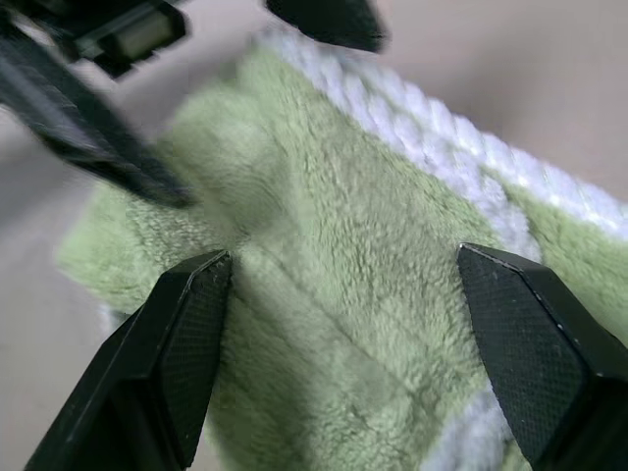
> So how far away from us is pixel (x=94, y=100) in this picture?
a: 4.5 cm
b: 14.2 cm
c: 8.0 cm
c: 8.0 cm
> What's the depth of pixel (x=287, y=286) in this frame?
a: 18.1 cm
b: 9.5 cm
b: 9.5 cm
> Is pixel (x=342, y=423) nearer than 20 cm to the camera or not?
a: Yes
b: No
a: Yes
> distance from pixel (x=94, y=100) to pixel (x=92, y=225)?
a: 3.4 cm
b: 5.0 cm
a: 3.4 cm
